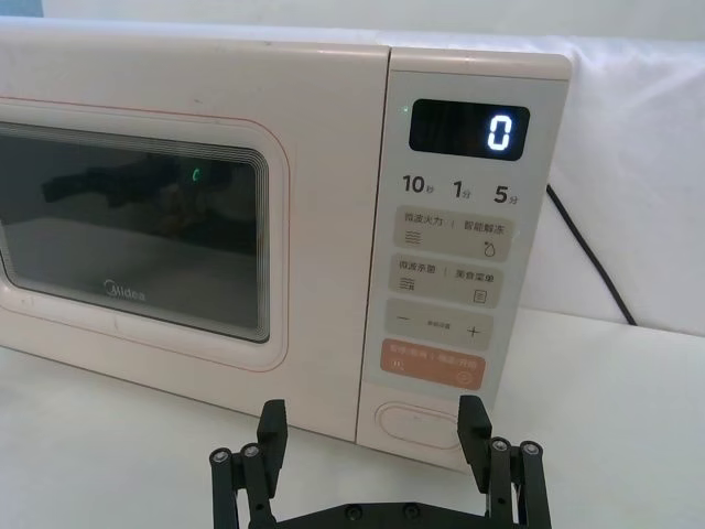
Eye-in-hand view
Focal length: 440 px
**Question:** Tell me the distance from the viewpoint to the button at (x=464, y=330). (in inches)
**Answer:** Roughly 9.5 in.

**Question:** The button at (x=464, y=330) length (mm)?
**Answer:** It's about 59 mm long.

